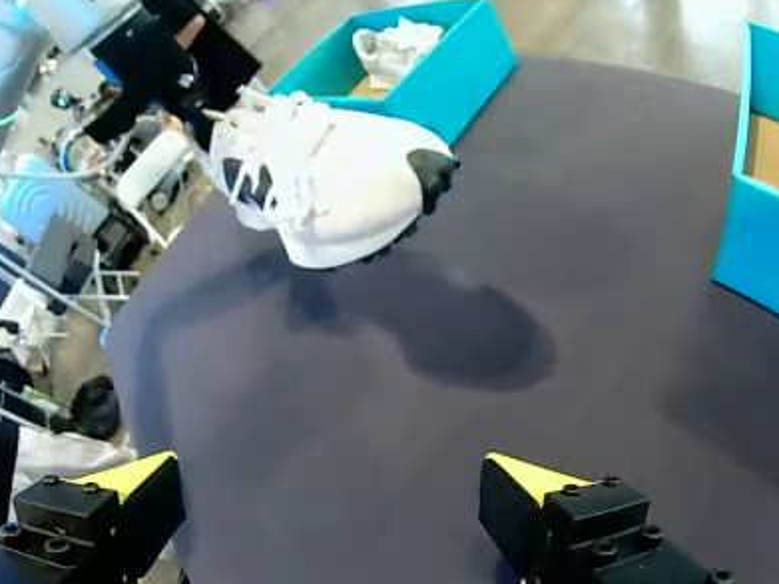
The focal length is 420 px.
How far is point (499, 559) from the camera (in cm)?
29.4
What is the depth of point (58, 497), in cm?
6.9
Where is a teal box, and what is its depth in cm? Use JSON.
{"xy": [445, 92], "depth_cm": 52.7}
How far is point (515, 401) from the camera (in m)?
0.36
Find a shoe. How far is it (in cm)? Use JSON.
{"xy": [333, 178], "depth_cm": 24.2}
